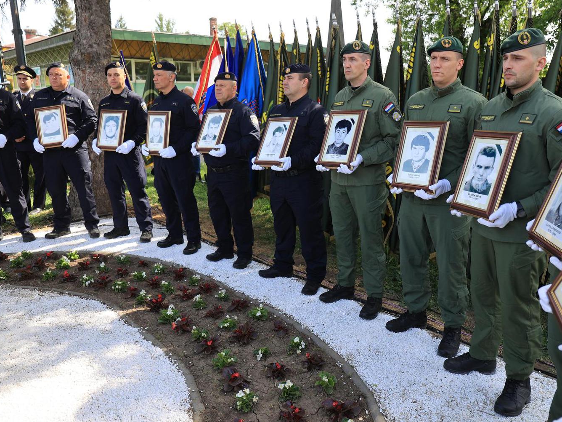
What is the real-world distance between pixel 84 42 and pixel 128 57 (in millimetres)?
16205

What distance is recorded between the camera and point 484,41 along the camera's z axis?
43.2 feet

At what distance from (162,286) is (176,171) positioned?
66.0 inches

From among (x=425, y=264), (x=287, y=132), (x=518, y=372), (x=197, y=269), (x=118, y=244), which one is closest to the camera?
(x=518, y=372)

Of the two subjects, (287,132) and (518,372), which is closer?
(518,372)

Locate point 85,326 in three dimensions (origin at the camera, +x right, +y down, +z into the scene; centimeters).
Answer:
(-173, 102, 403)

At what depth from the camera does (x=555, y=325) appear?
218cm

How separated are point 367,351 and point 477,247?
3.94 ft

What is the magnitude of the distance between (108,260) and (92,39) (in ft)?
13.1

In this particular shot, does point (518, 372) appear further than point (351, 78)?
No

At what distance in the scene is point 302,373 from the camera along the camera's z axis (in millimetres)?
3212

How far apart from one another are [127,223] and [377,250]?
13.7ft

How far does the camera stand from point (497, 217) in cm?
252

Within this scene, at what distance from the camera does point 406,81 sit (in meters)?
5.61

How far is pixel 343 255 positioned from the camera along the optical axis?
14.1 feet

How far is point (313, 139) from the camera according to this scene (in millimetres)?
4556

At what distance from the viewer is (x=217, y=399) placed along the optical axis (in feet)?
9.73

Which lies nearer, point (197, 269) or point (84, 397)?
point (84, 397)

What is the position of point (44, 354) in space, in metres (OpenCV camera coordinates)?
(-1.83, 1.11, 3.54)

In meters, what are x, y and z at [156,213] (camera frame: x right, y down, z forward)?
(-2.29, 0.05, 8.35)

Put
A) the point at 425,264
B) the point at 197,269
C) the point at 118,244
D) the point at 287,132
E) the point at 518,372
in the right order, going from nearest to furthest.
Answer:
1. the point at 518,372
2. the point at 425,264
3. the point at 287,132
4. the point at 197,269
5. the point at 118,244

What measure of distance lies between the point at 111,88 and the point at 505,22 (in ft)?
41.4

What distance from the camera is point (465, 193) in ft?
9.08
